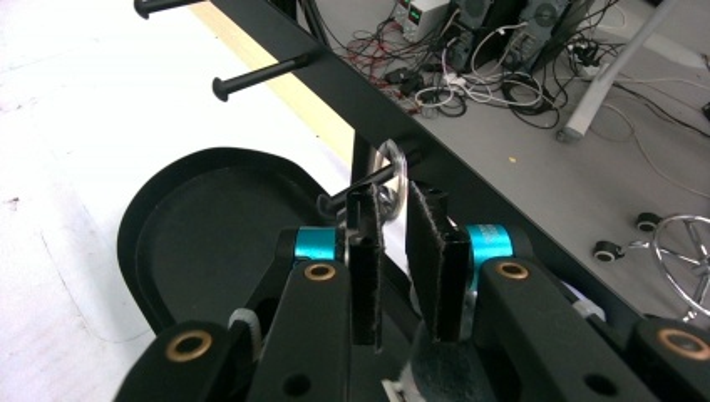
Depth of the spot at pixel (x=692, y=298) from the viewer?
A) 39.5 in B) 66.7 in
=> A)
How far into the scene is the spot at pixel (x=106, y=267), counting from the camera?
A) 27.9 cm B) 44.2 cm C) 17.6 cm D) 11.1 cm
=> A)
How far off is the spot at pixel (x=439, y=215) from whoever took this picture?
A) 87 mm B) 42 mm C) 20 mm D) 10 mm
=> A)
